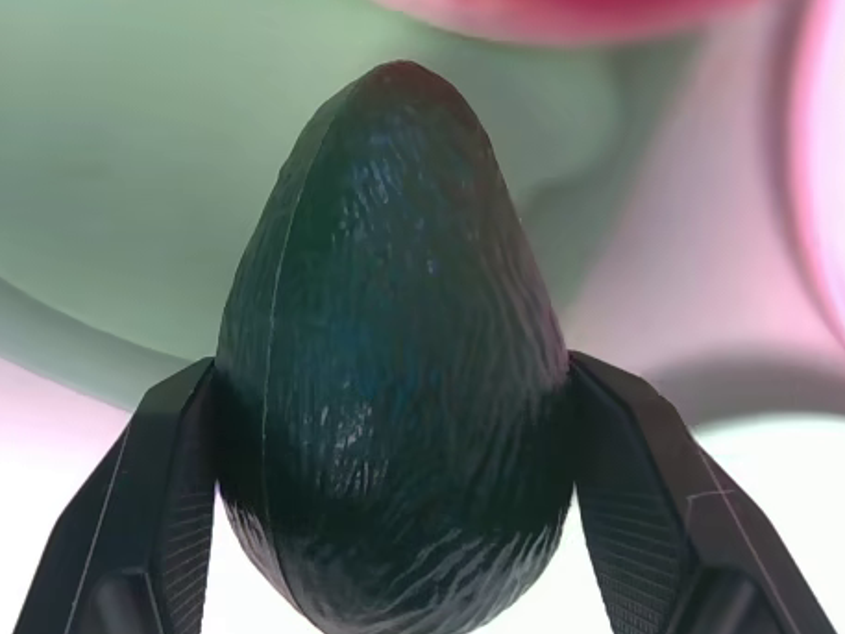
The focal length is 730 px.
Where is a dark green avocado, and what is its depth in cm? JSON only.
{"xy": [391, 381], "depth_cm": 10.4}
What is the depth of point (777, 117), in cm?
19.2
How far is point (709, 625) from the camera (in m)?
0.091
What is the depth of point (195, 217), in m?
0.184
